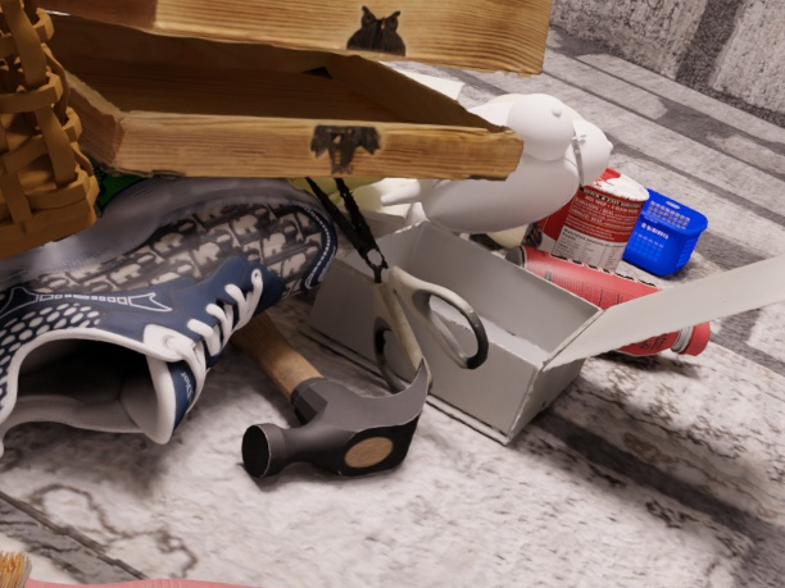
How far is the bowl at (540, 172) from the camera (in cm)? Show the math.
Endpoints: (509, 94), (509, 245)
Real size ≈ 14.0 cm
Size in the image = 245 − 94 = 151 px
Focal length ≈ 1180 px
Depth = focal length × real size / size in the image = 1180 × 14.0 / 151 = 109.4 cm
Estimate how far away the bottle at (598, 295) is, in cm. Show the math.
Endpoints: (506, 257), (710, 326)
Real size ≈ 17.3 cm
Size in the image = √((710 − 506)² + (326 − 257)²) = 215 px
Depth = focal length × real size / size in the image = 1180 × 17.3 / 215 = 94.9 cm
